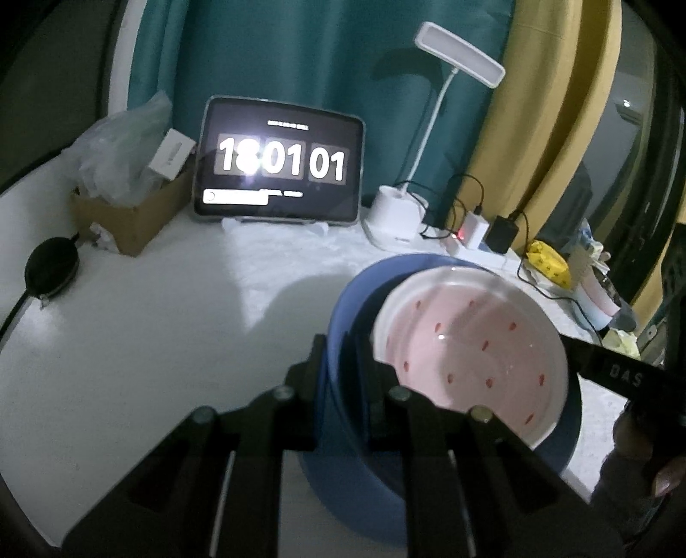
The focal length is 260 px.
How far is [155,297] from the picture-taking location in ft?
0.692

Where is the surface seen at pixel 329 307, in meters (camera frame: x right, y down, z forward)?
(-0.012, 0.031, 0.270)

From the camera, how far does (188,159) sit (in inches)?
11.31

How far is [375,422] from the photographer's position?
6.8cm

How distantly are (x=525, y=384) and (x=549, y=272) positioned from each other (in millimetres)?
483

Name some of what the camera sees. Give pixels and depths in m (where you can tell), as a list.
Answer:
- open brown cardboard box (129, 223): 0.210 m
- round black pouch (52, 266)

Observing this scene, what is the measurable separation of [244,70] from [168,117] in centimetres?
16.2

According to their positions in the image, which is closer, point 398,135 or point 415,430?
point 415,430

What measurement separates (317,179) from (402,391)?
0.342 m

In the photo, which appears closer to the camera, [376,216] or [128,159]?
[128,159]

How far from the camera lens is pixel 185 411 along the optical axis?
147 millimetres

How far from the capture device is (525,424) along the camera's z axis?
0.321 ft

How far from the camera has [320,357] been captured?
99mm

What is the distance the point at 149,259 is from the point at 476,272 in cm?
32.0

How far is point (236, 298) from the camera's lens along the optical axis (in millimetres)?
245

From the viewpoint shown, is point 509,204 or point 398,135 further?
point 509,204

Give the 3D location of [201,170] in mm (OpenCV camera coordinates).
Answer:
(-185, -141, 293)

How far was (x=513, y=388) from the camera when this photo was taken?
12.8cm
